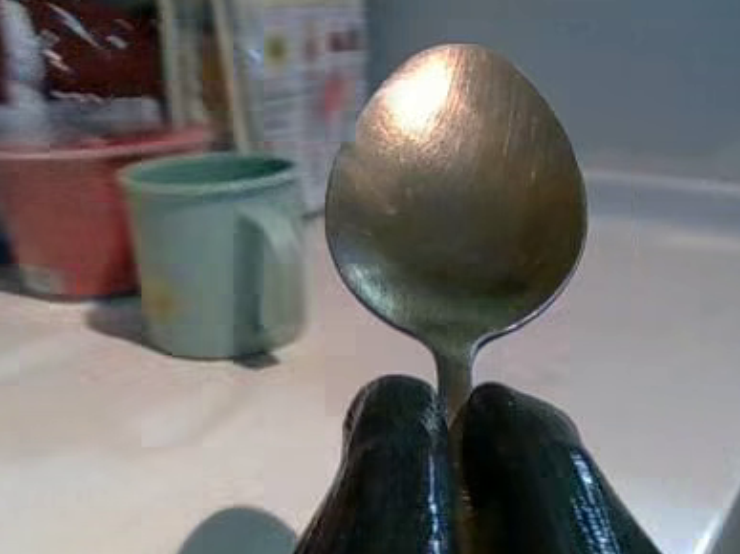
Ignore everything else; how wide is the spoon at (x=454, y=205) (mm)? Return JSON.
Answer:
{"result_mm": 42}
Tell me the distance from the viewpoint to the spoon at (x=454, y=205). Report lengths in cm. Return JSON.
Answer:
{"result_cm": 12.5}
